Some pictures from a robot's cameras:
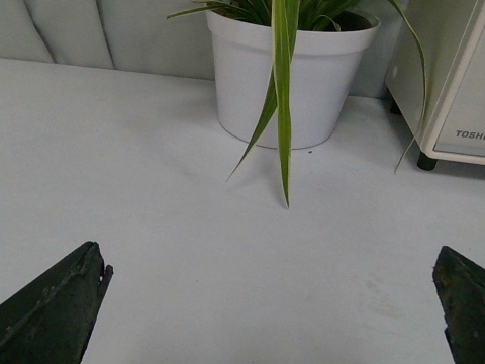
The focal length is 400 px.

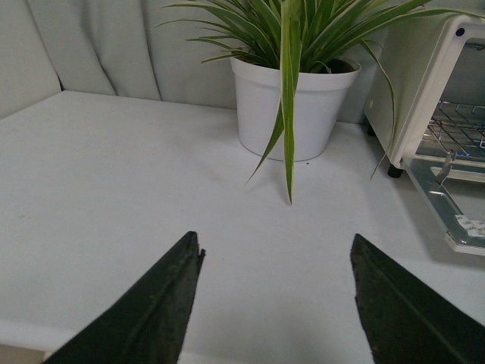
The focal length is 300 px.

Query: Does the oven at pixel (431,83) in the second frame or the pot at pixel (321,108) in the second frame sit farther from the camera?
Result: That would be the pot.
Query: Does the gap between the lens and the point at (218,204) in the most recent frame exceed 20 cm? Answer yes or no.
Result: yes
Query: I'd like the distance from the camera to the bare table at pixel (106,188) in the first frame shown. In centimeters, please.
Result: 36.2 cm.
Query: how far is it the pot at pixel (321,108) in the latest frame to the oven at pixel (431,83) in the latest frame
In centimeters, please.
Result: approx 12.4 cm
